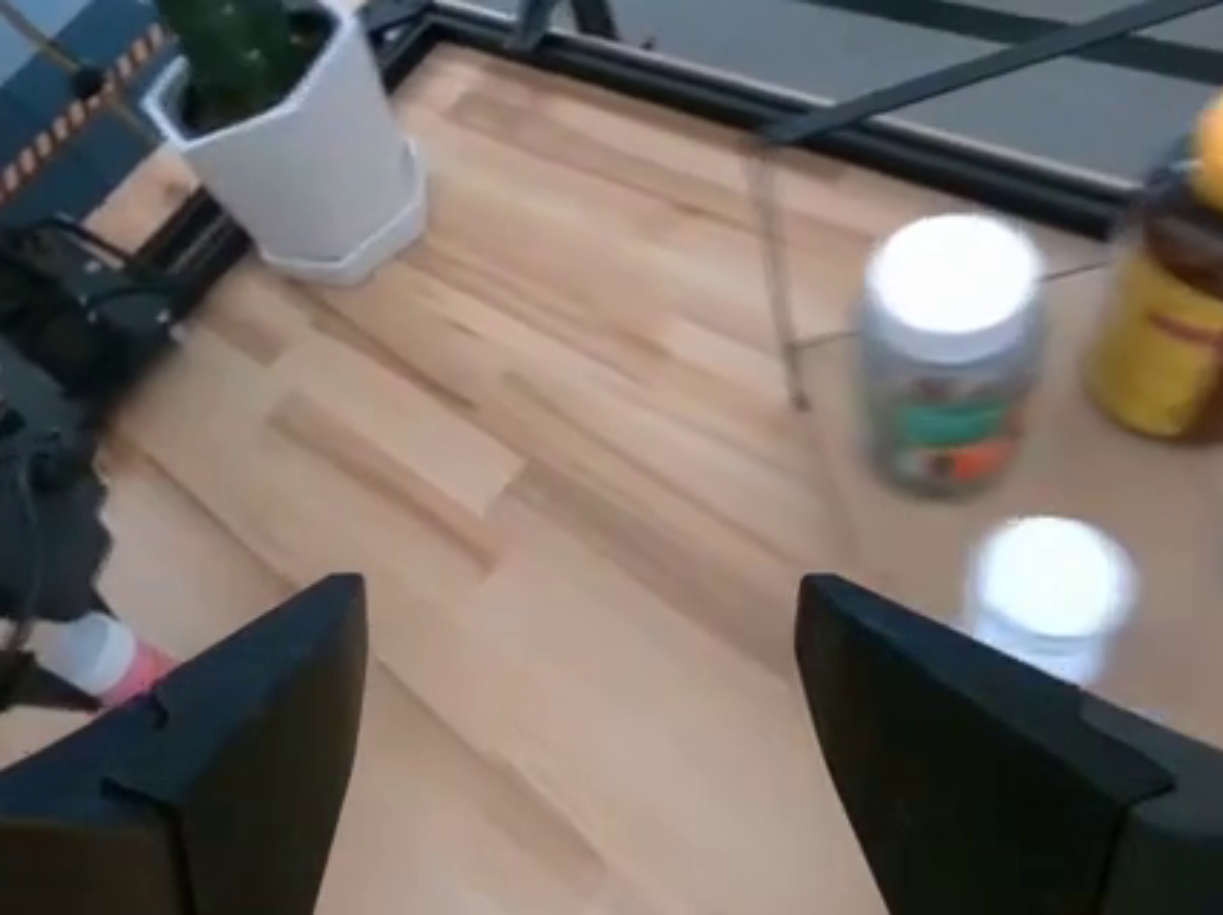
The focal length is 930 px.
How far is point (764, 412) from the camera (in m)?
0.485
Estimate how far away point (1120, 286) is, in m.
0.326
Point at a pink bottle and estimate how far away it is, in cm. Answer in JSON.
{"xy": [87, 648], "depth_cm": 45.6}
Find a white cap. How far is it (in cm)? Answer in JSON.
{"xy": [956, 269], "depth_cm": 30.4}
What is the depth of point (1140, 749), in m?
0.065
